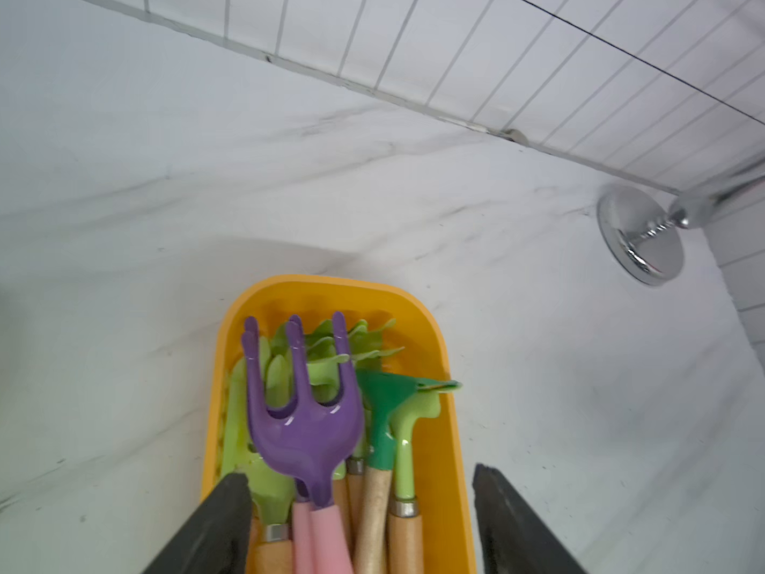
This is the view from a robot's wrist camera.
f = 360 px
**For the gripper to line up with the wooden handle at 405,528, what vertical move in the tool frame is needed? I need it in centimeters. Roughly is fine.**
15 centimeters down

**Robot, how far forward along the approach axis is the wooden handle at 405,528 from your fingertips? I need it in centimeters. Roughly is fine.**
8 centimeters

**how far is the wooden handle at 405,528 off the gripper centerline, left or right? I need it in centimeters. Roughly is fine.**
3 centimeters right

